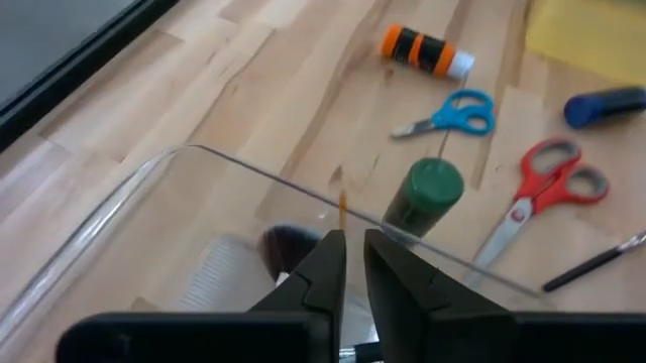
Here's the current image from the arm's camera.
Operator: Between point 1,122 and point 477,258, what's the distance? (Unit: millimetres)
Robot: 428 mm
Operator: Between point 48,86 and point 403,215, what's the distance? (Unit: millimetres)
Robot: 346 mm
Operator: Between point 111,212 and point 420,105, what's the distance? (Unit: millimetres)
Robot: 311 mm
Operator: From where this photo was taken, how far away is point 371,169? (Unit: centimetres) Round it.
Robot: 31 cm
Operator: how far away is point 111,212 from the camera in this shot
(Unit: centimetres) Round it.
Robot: 27 cm
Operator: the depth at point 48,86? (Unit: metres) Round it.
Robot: 0.31 m
